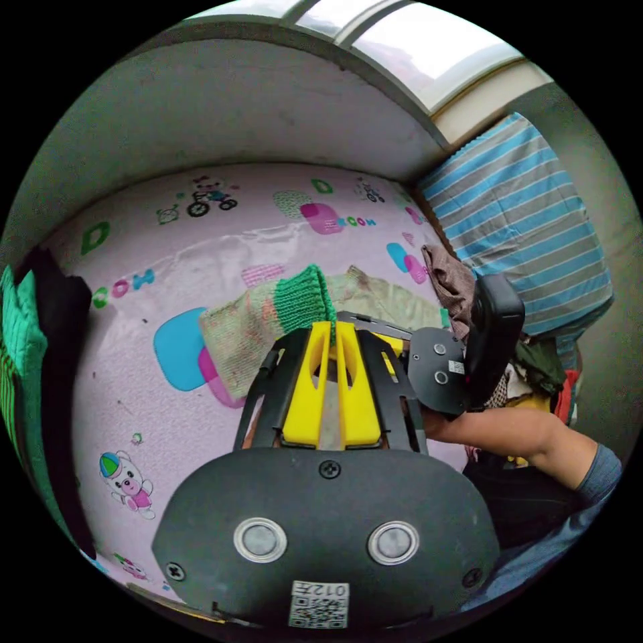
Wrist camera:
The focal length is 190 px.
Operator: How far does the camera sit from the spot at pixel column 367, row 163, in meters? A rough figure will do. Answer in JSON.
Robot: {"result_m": 0.65}
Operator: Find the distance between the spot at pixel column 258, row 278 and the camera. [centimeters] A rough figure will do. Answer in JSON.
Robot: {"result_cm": 34}
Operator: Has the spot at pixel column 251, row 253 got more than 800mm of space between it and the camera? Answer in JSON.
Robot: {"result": false}
